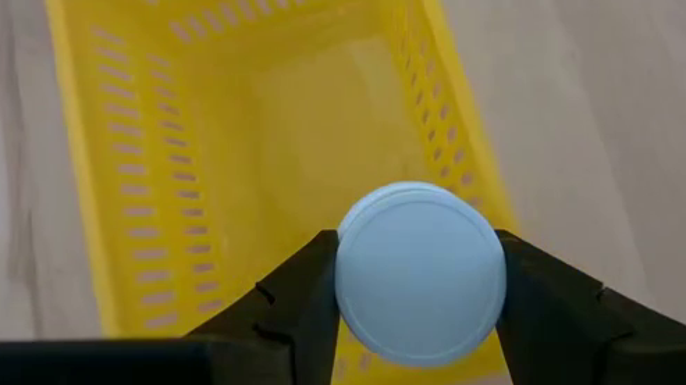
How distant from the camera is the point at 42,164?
0.197m

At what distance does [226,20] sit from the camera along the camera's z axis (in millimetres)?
172

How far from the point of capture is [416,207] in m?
0.089

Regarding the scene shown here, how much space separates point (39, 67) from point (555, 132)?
220 millimetres

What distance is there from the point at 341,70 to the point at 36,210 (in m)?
0.140

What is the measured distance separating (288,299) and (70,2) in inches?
4.94

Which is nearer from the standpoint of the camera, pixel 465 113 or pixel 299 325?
pixel 299 325

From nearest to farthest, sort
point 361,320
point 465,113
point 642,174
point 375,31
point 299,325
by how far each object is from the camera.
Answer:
point 299,325, point 361,320, point 465,113, point 642,174, point 375,31

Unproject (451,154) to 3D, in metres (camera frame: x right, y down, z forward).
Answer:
(0.033, -0.011, 0.134)

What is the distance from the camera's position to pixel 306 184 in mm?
174

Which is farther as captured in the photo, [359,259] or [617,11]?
[617,11]

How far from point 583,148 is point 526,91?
2.9 centimetres

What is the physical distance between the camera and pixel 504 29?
0.550 ft

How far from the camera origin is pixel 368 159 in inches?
6.71

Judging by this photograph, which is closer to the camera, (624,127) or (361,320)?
(361,320)

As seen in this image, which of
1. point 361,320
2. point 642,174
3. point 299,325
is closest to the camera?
point 299,325

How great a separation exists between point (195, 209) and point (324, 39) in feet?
0.273

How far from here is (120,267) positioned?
131 millimetres

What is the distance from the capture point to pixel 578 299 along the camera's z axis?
68mm

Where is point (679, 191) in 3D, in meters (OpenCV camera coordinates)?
(0.118, 0.000, 0.150)

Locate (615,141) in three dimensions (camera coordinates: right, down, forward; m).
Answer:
(0.099, -0.019, 0.156)

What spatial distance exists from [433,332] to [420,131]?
0.095m

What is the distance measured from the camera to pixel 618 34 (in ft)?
0.524
